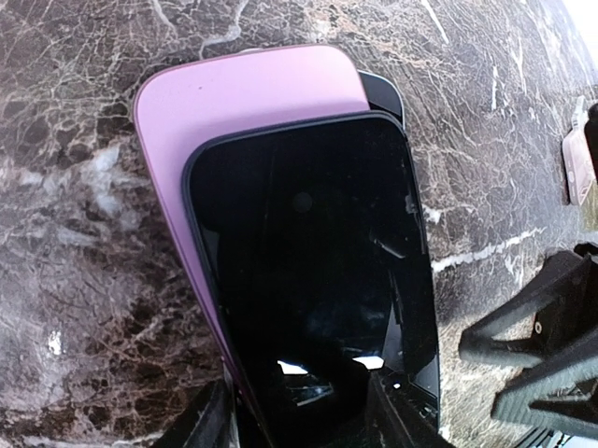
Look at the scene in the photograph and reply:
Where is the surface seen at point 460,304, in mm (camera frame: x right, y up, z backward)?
(93, -44, -157)

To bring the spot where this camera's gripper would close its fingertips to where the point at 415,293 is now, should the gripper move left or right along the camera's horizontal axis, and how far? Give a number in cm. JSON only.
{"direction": "right", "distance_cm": 3.8}

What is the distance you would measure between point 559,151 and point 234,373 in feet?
1.13

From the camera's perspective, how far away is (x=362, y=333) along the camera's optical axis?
9.1 cm

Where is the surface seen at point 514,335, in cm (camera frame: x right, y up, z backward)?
(17.6, -8.7, -20.1)

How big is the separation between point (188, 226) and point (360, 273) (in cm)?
4.9

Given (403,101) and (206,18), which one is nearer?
(206,18)

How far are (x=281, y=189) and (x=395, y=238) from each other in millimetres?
39

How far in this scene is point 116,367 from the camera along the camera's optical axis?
0.08 metres

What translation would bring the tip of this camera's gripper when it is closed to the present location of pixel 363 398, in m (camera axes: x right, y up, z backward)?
(0.021, -0.003, -0.001)

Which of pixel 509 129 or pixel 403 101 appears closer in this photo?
pixel 403 101

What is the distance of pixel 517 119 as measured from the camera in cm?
18.7

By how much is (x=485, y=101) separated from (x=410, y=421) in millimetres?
185

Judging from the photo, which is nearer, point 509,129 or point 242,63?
point 242,63

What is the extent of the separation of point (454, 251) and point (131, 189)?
0.488 ft

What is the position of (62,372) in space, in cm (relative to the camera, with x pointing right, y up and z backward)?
(-7.2, -4.6, -7.5)

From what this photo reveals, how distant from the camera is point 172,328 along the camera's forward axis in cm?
9.2

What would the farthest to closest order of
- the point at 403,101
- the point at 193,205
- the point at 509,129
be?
the point at 509,129, the point at 403,101, the point at 193,205

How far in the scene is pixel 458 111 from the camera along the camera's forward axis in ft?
0.49

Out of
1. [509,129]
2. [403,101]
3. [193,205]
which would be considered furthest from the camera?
[509,129]

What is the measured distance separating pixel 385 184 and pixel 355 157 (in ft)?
0.04

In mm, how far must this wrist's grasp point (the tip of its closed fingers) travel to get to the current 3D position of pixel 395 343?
36

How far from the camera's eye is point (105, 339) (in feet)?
0.27

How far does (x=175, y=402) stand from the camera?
92 mm

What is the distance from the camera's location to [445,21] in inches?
5.80

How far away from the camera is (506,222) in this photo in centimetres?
17.9

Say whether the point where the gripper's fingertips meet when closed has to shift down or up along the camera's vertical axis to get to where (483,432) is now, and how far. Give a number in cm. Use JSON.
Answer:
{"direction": "down", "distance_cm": 12.2}
